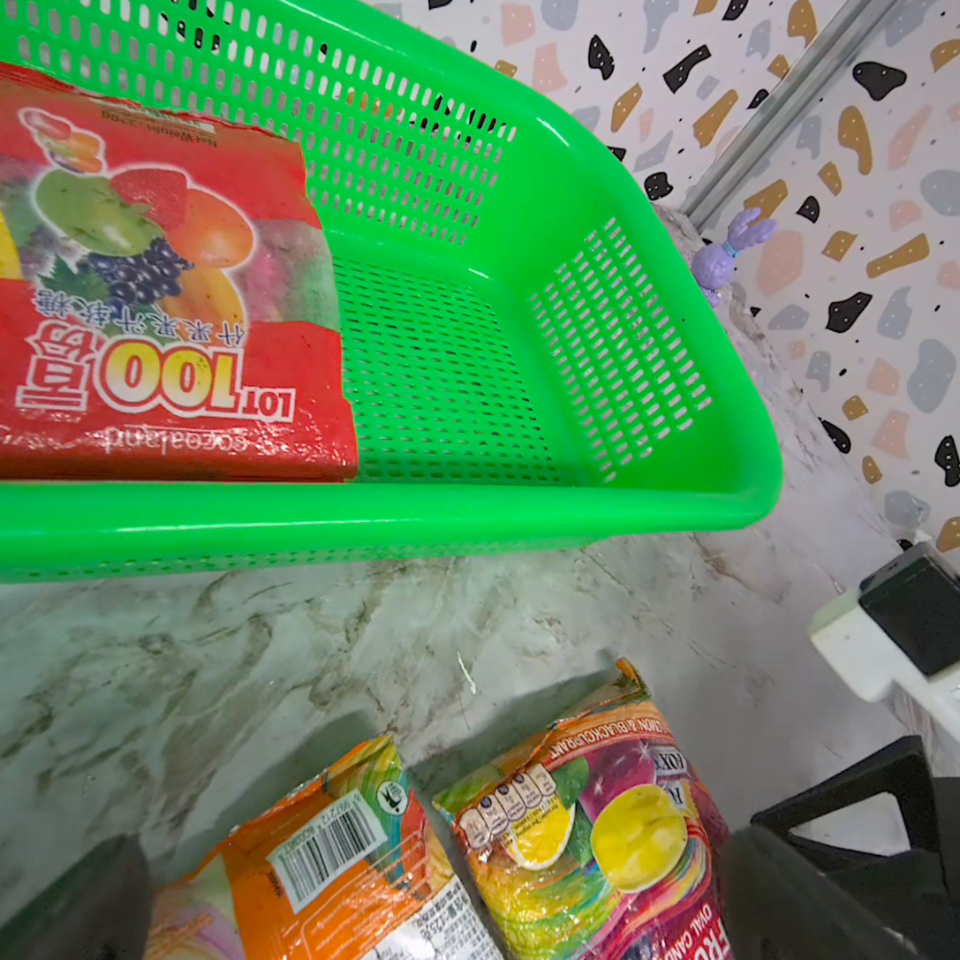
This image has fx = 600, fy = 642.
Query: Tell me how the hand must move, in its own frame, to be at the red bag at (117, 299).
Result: Left 10.1 cm; up 6.3 cm; forward 13.7 cm.
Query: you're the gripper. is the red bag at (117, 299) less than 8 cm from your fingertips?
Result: Nope.
